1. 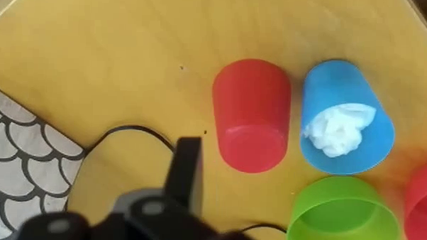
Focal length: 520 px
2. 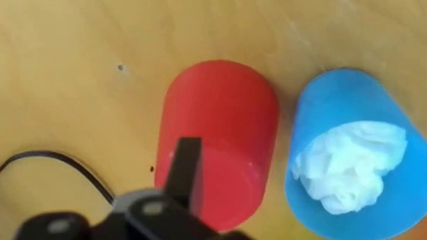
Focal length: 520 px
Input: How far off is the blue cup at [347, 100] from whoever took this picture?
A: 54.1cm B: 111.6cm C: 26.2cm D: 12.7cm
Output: C
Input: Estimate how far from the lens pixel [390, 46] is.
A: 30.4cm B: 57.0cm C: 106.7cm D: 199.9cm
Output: A
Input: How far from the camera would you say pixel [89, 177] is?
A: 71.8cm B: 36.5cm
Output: B
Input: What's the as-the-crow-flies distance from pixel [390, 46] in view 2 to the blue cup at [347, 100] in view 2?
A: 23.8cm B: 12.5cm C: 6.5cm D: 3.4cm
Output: C
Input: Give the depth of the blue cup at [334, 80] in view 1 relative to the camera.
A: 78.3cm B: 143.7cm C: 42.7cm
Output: C
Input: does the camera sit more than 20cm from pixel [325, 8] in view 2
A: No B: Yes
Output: B
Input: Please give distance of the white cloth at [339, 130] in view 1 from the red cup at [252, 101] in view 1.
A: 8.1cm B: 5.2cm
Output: A
